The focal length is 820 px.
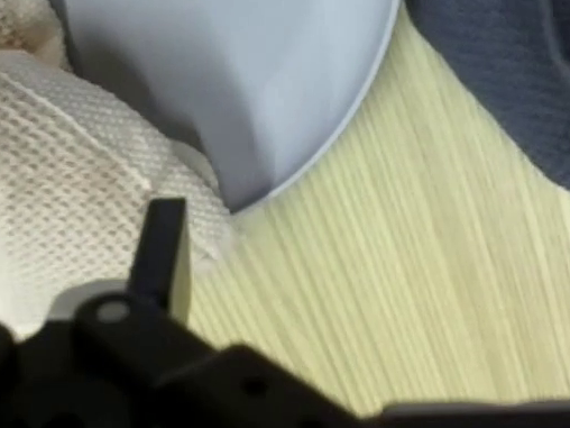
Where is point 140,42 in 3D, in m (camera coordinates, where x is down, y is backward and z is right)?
(-0.070, -0.327, -0.059)

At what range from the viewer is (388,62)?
323mm

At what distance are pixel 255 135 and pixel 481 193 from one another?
0.320 ft

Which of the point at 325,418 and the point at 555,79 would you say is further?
the point at 555,79

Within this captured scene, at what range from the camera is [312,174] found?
350 mm

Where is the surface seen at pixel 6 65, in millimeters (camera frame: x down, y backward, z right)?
(-52, -284, -99)

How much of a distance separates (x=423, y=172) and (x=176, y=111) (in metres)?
0.11

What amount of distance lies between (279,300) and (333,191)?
0.205 feet

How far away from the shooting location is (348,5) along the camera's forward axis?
305 mm

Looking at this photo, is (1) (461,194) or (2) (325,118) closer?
(2) (325,118)

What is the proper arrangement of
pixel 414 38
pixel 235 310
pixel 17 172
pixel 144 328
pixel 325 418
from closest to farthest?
pixel 325 418 → pixel 144 328 → pixel 17 172 → pixel 414 38 → pixel 235 310

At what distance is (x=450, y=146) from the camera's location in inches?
13.27

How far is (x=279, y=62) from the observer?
32.3 centimetres

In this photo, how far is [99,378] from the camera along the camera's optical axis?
10.8 cm

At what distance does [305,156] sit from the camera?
1.087 feet

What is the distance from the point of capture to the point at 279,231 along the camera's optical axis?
36.6cm

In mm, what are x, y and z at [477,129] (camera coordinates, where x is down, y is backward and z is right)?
(-34, -332, 77)

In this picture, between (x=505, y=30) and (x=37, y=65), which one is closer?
(x=505, y=30)

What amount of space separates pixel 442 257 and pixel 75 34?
183 mm

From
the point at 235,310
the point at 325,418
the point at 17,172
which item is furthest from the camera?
the point at 235,310

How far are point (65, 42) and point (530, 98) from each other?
18.6 centimetres

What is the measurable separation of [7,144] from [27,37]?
0.07m

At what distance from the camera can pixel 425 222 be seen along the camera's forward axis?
355 millimetres
